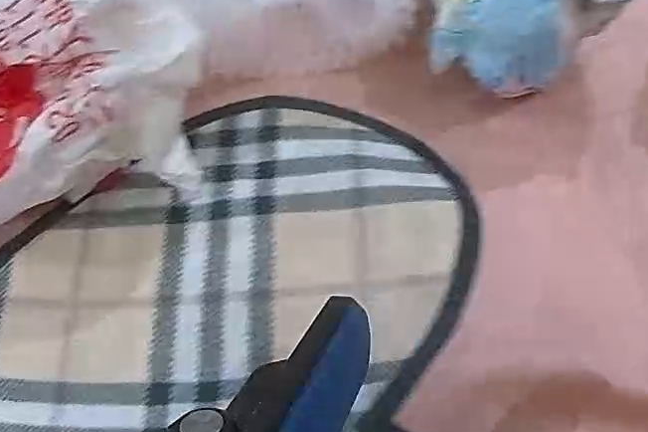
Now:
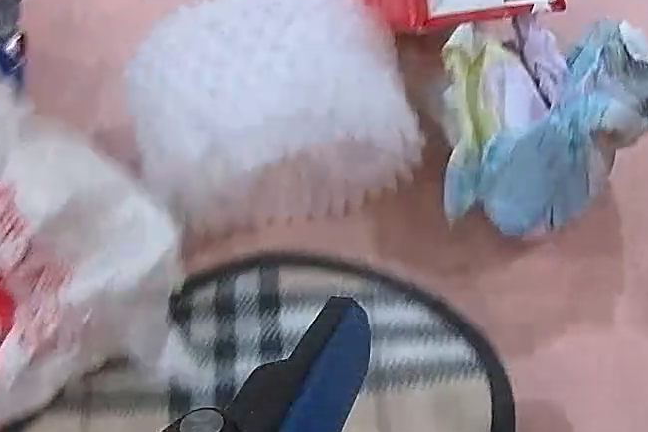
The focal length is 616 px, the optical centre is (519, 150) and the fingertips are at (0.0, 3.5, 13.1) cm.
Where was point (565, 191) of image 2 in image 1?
[535, 47]
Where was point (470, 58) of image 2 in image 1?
out of view
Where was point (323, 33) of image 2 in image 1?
out of view
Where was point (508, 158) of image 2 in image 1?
[487, 12]
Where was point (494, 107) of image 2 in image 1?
out of view
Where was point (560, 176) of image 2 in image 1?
[531, 29]
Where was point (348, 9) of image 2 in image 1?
out of view
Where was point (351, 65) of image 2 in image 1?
out of view
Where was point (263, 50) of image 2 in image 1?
out of view
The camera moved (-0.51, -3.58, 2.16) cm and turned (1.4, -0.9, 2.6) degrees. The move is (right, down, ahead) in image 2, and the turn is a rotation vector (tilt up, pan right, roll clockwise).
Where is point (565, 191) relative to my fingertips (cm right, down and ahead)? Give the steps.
Match in image 1: (535, 47)
Lens distortion: small
Without the rotation = (535, 47) rotated by (-1.4, 0.9, -2.6) degrees = (540, 62)
Shift in y = 62 - 191 = -129 px
Pixels from centre = 62 - 150 = -88 px
Depth = (focal length * move down - pixels from centre * move ahead) / shift = (616 * (-3.58) - (-88) * 2.16) / (-129) = (-2205.28 - (-190.08)) / (-129) = -2015.2 / (-129) = 15.6 cm
Right of the camera = (x - centre x) * depth / focal length = (565 - 519) * 15.6 / 616 = 1.2 cm
Down from the camera = (y - centre y) * depth / focal length = (191 - 150) * 15.6 / 616 = 1.0 cm
Offset = (right, down, depth) - fingertips = (1.2, 1.0, 15.6) - (0.0, 3.5, 13.1) = (1.2, -2.5, 2.5) cm
If I closed now, would that point be between the fingertips? no
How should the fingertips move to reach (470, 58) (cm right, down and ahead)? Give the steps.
Match in image 1: out of view, so can't triangulate
Depth: about 15.8 cm
Right of the camera = (x - centre x) * depth / focal length = (470 - 519) * 15.8 / 616 = -1.3 cm
Down from the camera = (y - centre y) * depth / focal length = (58 - 150) * 15.8 / 616 = -2.4 cm
Offset = (right, down, depth) - fingertips = (-1.3, -2.4, 15.8) - (0.0, 3.5, 13.1) = (-1.3, -5.9, 2.7) cm
If I closed now, would that point be between the fingertips? no
